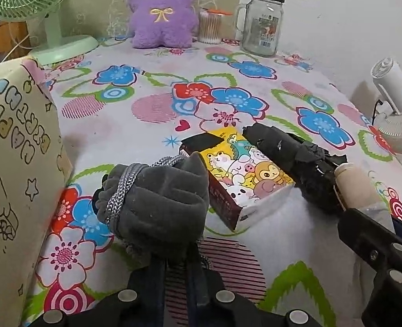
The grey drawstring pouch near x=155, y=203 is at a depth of 10.7 centimetres.
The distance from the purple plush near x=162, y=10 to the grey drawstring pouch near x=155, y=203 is 43.7 centimetres.
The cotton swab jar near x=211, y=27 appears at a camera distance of 47.3 centimetres.
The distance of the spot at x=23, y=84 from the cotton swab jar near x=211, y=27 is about 47.2 centimetres.
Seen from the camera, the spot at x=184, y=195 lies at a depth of 11.0 centimetres.
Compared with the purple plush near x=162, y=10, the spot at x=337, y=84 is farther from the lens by 26.6 centimetres.
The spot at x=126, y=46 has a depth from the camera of 44.9 centimetres.
